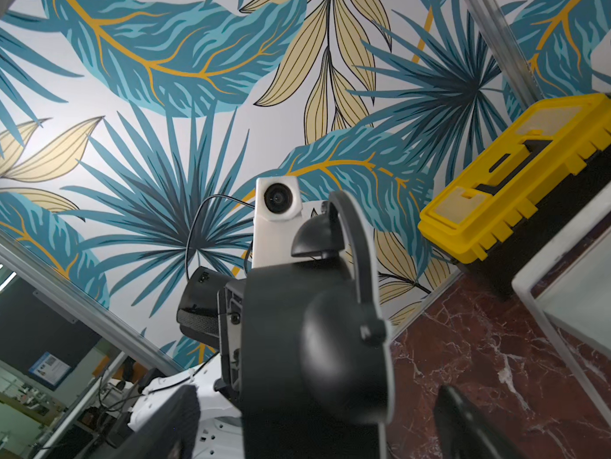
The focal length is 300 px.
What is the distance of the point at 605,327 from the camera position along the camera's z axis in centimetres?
14.8

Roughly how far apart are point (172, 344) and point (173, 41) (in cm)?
59.7

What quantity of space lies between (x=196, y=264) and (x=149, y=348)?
0.224 metres

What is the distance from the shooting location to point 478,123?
681 millimetres

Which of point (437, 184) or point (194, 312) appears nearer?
point (194, 312)

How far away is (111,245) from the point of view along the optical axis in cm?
63.3

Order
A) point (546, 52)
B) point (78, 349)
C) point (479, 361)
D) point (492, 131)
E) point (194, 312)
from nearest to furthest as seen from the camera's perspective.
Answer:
point (194, 312), point (479, 361), point (546, 52), point (492, 131), point (78, 349)

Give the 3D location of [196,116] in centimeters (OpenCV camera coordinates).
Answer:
(-21.1, -20.5, 58.7)

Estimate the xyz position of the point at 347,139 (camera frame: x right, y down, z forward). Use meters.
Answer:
(0.093, -0.181, 0.644)

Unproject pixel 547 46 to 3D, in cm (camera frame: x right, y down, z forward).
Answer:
(47.9, -33.7, 57.3)

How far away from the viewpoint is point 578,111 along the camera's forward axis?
496 millimetres

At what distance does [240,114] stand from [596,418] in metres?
0.705

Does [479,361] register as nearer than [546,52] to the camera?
Yes

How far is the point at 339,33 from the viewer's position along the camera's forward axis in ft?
1.934

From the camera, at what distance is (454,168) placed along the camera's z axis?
2.291ft

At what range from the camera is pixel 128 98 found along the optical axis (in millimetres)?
564

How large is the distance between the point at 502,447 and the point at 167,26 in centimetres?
67.9

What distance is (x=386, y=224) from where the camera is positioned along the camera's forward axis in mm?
708

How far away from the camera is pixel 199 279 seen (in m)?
0.287

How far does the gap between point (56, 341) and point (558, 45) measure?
1245 millimetres

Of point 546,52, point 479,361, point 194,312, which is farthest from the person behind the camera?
point 546,52

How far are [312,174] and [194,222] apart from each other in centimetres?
26.9

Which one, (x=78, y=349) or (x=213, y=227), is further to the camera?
(x=78, y=349)
